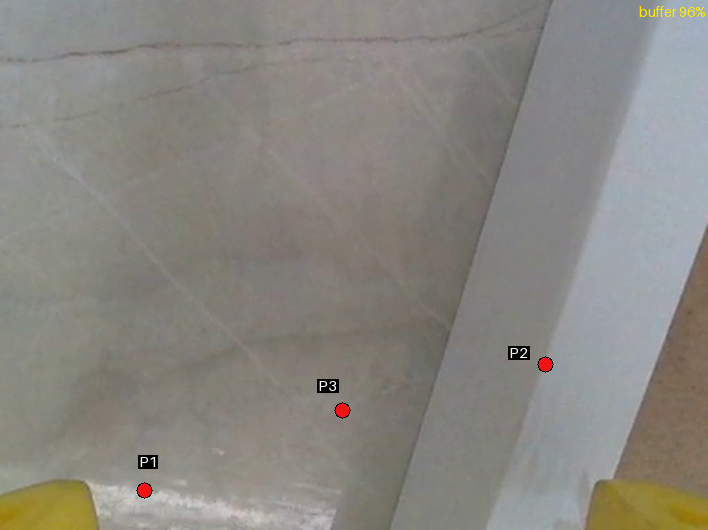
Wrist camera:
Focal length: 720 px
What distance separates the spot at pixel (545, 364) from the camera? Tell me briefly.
Somewhere near 9.3cm.
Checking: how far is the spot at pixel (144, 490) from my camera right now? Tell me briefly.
It's roughly 11.1cm from the lens.
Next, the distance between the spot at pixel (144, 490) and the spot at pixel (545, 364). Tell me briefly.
Estimated: 6.4cm.
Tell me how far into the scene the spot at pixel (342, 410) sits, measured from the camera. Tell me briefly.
11.6cm or so.
